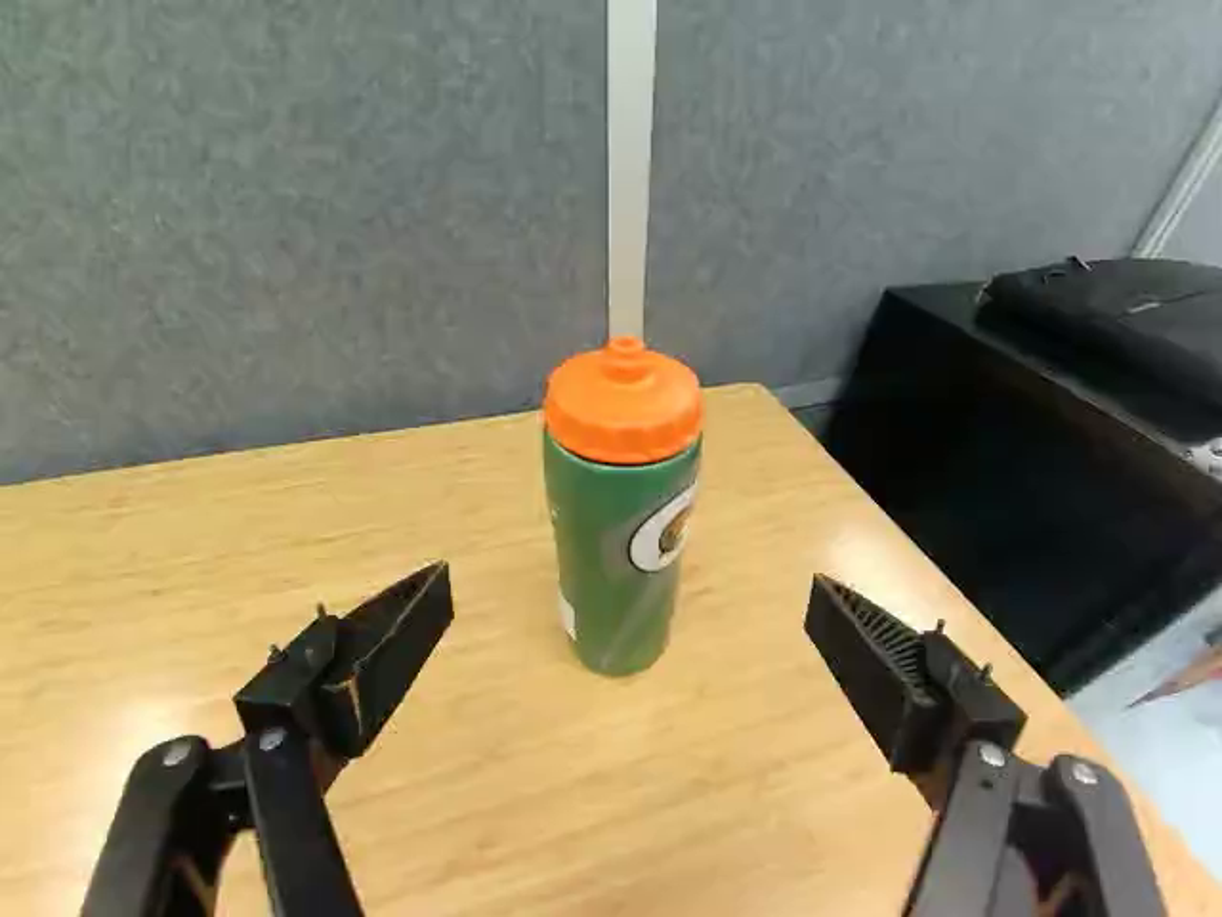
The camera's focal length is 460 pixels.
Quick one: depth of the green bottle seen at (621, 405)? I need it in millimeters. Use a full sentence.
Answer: The depth of the green bottle seen at (621, 405) is 182 mm.
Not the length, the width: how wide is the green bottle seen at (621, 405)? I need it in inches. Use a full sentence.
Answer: The real-world width of the green bottle seen at (621, 405) is close to 2.6 in.
